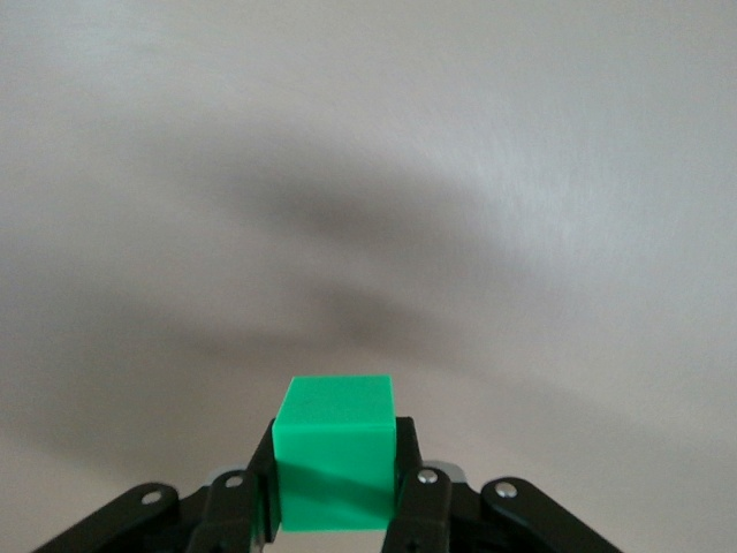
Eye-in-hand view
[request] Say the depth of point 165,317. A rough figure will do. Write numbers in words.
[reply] Two hundred eighty-three millimetres
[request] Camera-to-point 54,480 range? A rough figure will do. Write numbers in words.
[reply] Three hundred twenty-five millimetres
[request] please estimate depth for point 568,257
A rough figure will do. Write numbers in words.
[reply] Two hundred thirty-eight millimetres
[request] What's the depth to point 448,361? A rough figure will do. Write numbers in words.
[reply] Two hundred sixty millimetres
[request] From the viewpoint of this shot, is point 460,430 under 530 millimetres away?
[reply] Yes
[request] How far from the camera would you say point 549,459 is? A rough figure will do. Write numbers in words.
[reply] Two hundred sixty-three millimetres
